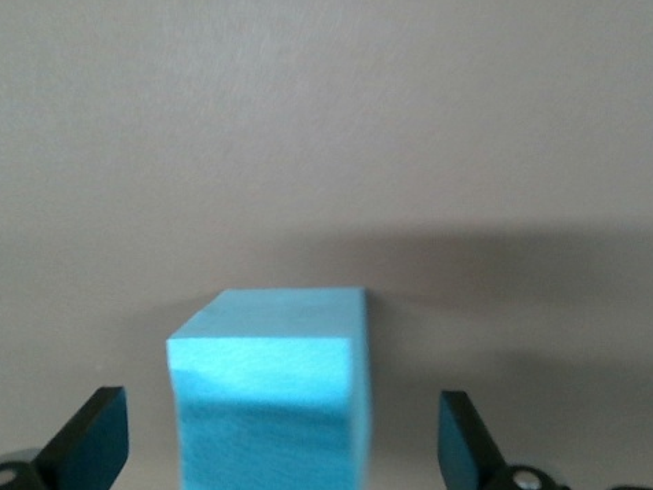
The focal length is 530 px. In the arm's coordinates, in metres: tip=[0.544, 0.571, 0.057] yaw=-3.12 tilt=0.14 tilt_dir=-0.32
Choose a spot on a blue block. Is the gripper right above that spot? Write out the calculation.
Blue block: at (269, 365)
Going straight down, the gripper lands at: (291, 396)
Error right in the picture ≈ -0.007 m
Error up in the picture ≈ 0.010 m
Picture right, in the arm's axes = (cos(yaw), sin(yaw)) = (cos(-3.12), sin(-3.12)) = (-1.000, -0.022)
Picture up, in the arm's axes = (-sin(yaw), cos(yaw)) = (0.022, -1.000)
Move = error right * picture right + error up * picture up = -0.007 * (-1.000, -0.022) + 0.010 * (0.022, -1.000) = (0.007, -0.010) m
Target = tip + move = (0.544, 0.571) + (0.007, -0.010) = (0.551, 0.561) m
Distance to move = sqrt(0.007^2 + (-0.010)^2) = 0.012 m
Lined up (within 0.02 m)? 0.012 < 0.02, so yes
